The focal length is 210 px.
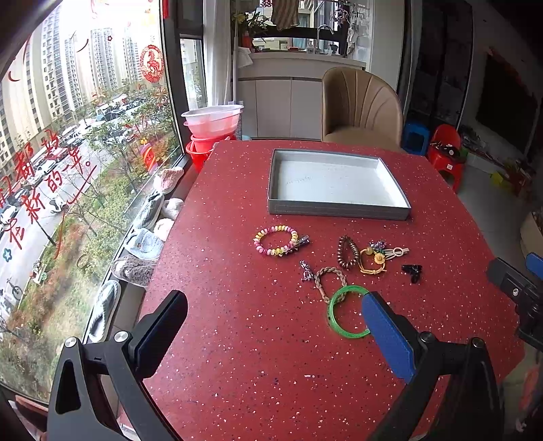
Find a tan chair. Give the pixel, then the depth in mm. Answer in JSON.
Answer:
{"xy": [361, 104], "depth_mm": 1023}

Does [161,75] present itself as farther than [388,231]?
Yes

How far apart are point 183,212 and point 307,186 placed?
0.872 ft

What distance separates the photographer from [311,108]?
153.2 centimetres

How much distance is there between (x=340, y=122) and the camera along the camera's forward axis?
1074 millimetres

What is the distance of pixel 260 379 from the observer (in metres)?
0.202

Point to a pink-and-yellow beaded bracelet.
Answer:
[275, 240]

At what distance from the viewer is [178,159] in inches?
51.21

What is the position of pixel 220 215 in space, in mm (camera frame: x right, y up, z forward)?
(-103, 32, 389)

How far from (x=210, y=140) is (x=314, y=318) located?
1169 mm

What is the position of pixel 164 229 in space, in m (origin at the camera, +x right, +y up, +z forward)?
(-0.475, 0.012, 0.824)

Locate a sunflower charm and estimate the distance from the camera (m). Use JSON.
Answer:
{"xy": [373, 263], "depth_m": 0.312}

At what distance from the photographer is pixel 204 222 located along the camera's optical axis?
1.233 ft

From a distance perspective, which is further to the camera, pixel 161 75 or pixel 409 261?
pixel 161 75

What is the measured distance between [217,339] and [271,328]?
7.2 cm

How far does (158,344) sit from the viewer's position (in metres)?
0.070

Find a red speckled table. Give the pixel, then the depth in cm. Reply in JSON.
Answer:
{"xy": [237, 339], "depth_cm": 23.7}

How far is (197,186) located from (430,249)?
52.0 cm

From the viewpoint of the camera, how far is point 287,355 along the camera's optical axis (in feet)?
0.735

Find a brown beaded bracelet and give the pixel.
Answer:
(348, 253)

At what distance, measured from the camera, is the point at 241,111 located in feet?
3.695

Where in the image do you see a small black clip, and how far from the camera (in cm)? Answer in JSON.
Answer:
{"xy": [412, 271], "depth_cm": 28.3}

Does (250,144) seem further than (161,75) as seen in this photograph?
No
